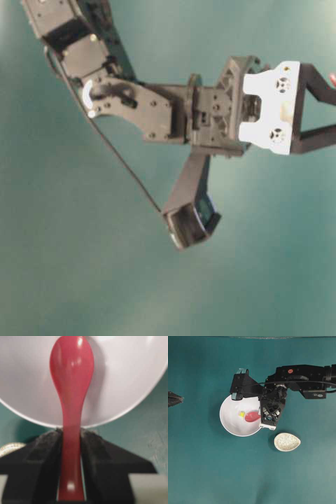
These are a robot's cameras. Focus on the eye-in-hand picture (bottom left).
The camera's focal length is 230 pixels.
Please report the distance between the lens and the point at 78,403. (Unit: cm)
16.7 cm.
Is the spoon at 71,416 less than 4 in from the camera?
No
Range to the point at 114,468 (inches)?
The depth is 3.3 in.
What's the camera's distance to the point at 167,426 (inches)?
Somewhere near 9.6 in.
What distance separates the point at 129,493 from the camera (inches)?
Estimated at 2.8 in.
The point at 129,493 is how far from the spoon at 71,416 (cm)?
My estimate is 9.7 cm.
